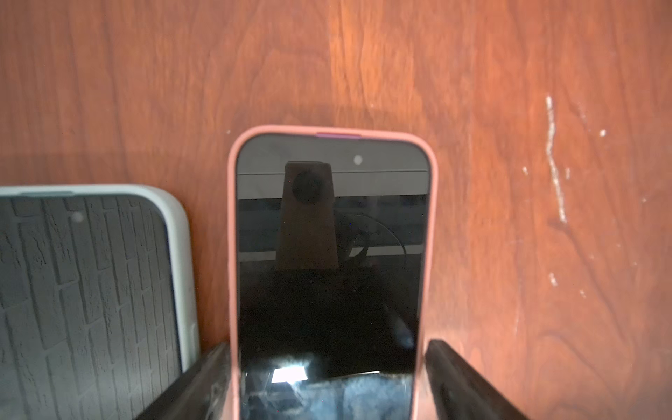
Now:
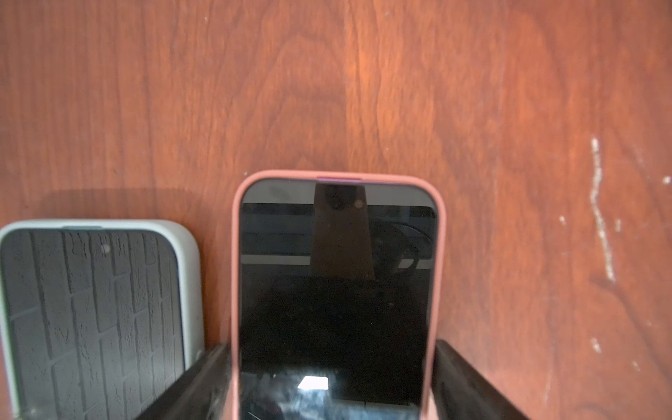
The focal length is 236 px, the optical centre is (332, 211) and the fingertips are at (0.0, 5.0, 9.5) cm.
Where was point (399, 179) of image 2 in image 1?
[396, 135]
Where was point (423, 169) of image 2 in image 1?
[406, 126]
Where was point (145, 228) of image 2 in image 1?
[127, 192]
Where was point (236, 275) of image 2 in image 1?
[233, 253]
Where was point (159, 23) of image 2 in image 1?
out of view
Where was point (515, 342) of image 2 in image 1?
[489, 283]
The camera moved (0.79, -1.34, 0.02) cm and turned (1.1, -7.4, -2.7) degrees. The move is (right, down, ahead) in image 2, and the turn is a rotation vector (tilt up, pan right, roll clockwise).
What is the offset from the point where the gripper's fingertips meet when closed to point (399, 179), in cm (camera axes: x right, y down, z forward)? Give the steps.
Match in image 1: (396, 135)
Lens distortion: small, but non-square pixels can throw off triangulation
Depth by eye ≈ 8.0 cm
Right of the camera = (x − centre x) × depth ÷ focal length = (399 − 332) × 8.0 ÷ 236 = 2.3 cm
Down from the camera = (y − centre y) × depth ÷ focal length = (179 − 211) × 8.0 ÷ 236 = -1.1 cm
From the fingertips = (right, down, depth) − fingertips = (2.3, -1.1, 8.0) − (0.0, 5.0, 9.5) = (2.3, -6.1, -1.5) cm
Between the fingers? no
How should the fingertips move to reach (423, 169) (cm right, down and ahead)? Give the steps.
Match in image 1: (406, 126)
Lens distortion: small, but non-square pixels can throw off triangulation
Depth by eye ≈ 8.9 cm
Right of the camera = (x − centre x) × depth ÷ focal length = (423 − 332) × 8.9 ÷ 236 = 3.4 cm
Down from the camera = (y − centre y) × depth ÷ focal length = (169 − 211) × 8.9 ÷ 236 = -1.6 cm
From the fingertips = (right, down, depth) − fingertips = (3.4, -1.6, 8.9) − (0.0, 5.0, 9.5) = (3.4, -6.6, -0.6) cm
Between the fingers? no
